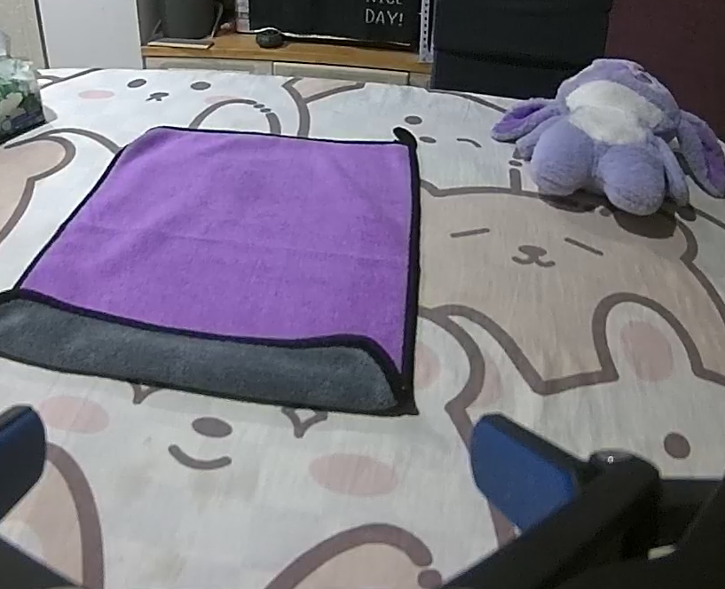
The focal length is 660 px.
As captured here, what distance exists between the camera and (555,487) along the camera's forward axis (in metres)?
0.104

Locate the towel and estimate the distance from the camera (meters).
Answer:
[234,231], 0.530 meters

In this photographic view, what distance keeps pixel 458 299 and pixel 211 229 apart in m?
0.207

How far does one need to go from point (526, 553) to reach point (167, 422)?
34.6 cm

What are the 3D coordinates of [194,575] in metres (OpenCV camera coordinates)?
(-0.081, 0.145, 0.309)

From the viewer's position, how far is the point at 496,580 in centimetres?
6.5

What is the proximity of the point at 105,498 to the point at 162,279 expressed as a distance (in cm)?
18.9

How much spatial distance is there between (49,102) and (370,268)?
49.7 cm

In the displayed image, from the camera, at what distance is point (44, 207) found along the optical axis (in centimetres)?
54.9

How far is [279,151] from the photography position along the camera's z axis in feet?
2.087

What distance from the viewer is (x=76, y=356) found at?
1.316ft

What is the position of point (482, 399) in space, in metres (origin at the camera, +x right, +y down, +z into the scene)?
(0.078, 0.067, 0.418)

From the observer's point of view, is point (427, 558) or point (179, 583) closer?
point (179, 583)

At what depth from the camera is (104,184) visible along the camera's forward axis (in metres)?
0.576

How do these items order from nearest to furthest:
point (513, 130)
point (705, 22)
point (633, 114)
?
point (633, 114) → point (513, 130) → point (705, 22)

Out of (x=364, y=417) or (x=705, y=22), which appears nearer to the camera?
(x=364, y=417)

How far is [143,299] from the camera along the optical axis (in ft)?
1.511

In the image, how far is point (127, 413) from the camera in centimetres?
38.6
